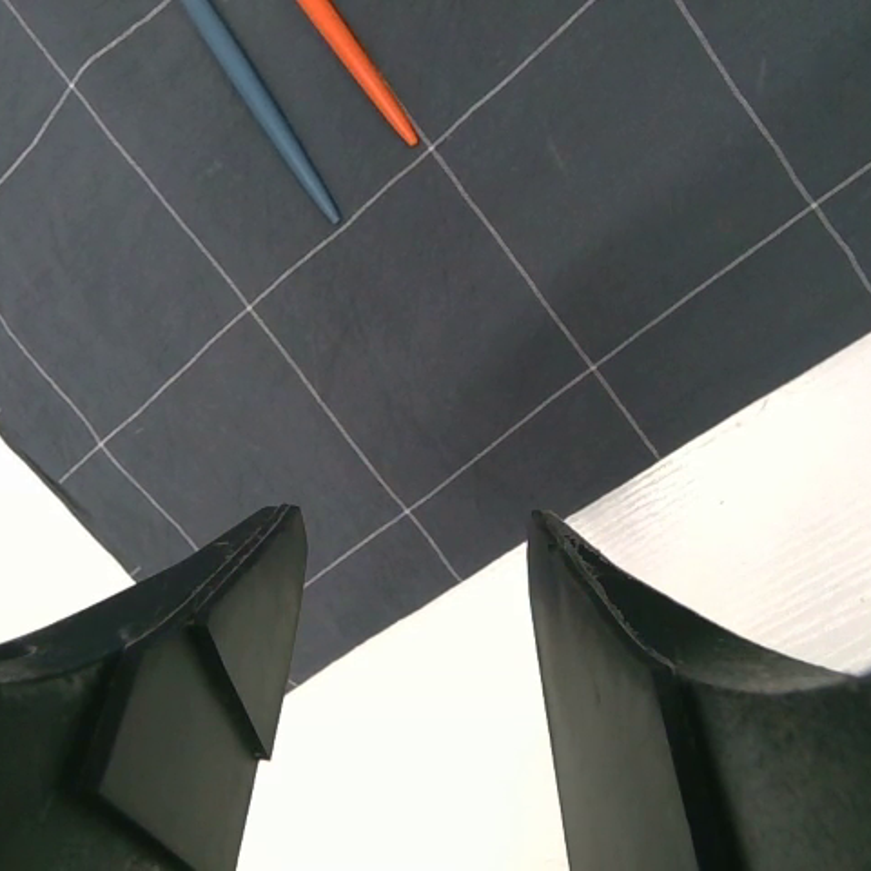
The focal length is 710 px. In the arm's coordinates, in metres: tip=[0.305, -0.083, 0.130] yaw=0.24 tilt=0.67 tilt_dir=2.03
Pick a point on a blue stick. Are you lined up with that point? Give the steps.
Blue stick: pixel (231, 55)
Where the gripper would land, going straight down: (480, 413)
Offset right in the image ≈ -0.088 m
Offset up in the image ≈ 0.123 m
Image right, in the arm's axes = (cos(yaw), sin(yaw)) = (cos(0.24), sin(0.24)) = (0.971, 0.238)
Image up, in the arm's axes = (-sin(yaw), cos(yaw)) = (-0.238, 0.971)
Move = offset right × image right + offset up × image up = -0.088 × (0.971, 0.238) + 0.123 × (-0.238, 0.971) = (-0.115, 0.098) m
Target = tip + move = (0.305, -0.083) + (-0.115, 0.098) = (0.190, 0.015) m
Distance to move = √((-0.115)² + 0.098²) = 0.151 m
Lined up (within 0.02 m)? 0.151 ≥ 0.02, so no
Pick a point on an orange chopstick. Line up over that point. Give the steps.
Orange chopstick: pixel (396, 118)
Where the gripper would land, going straight down: (480, 413)
Offset right in the image ≈ -0.031 m
Offset up in the image ≈ 0.100 m
Image right, in the arm's axes = (cos(yaw), sin(yaw)) = (cos(0.24), sin(0.24)) = (0.971, 0.238)
Image up, in the arm's axes = (-sin(yaw), cos(yaw)) = (-0.238, 0.971)
Move = offset right × image right + offset up × image up = -0.031 × (0.971, 0.238) + 0.100 × (-0.238, 0.971) = (-0.054, 0.090) m
Target = tip + move = (0.305, -0.083) + (-0.054, 0.090) = (0.251, 0.007) m
Distance to move = √((-0.054)² + 0.090²) = 0.105 m
Lined up already (within 0.02 m)? 0.105 ≥ 0.02, so no
